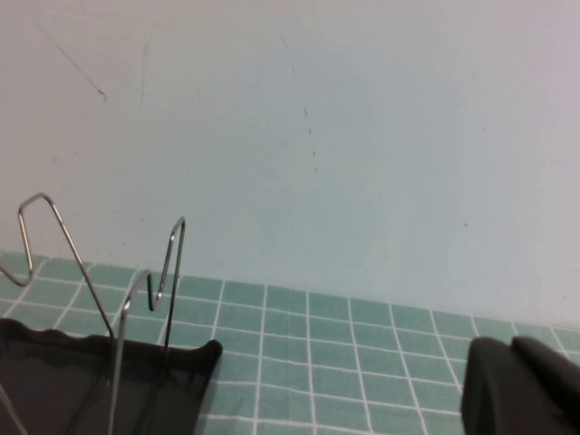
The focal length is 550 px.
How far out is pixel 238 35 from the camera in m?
0.49

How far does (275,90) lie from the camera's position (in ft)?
1.69

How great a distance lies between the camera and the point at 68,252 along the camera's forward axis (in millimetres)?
602

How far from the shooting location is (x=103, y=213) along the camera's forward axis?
1.901 ft

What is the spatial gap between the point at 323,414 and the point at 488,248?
270 millimetres

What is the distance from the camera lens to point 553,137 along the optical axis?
53.8 cm

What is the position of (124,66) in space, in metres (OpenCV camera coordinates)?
(-0.150, -0.149, 0.507)

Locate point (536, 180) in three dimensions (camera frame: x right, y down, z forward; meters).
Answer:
(0.250, -0.049, 0.560)

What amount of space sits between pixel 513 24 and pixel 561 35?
0.05 metres

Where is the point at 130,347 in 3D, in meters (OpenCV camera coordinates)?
(-0.134, 0.100, 0.470)

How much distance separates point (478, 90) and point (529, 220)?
15.8 cm

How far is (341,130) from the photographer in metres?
0.53

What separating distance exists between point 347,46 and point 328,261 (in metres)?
0.23

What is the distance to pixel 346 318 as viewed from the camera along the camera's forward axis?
59.0 centimetres

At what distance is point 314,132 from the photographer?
53.5 cm

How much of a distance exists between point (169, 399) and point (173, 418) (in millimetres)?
21

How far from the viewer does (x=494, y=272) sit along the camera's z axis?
613mm

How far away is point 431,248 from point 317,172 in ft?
0.51
